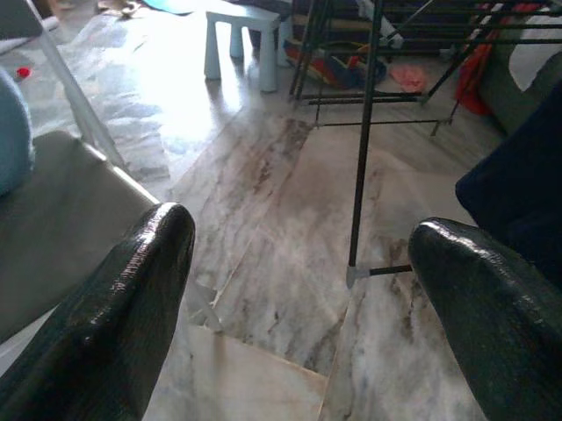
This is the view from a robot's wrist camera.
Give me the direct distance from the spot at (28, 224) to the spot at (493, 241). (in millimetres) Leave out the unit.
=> 533
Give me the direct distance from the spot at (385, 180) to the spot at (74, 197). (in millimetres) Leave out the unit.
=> 822
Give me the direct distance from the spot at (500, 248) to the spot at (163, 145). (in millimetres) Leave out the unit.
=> 1123
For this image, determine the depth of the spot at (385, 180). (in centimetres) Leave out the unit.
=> 105.4
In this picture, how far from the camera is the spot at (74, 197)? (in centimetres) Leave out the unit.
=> 48.8
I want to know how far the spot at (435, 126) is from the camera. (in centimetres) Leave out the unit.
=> 123.7
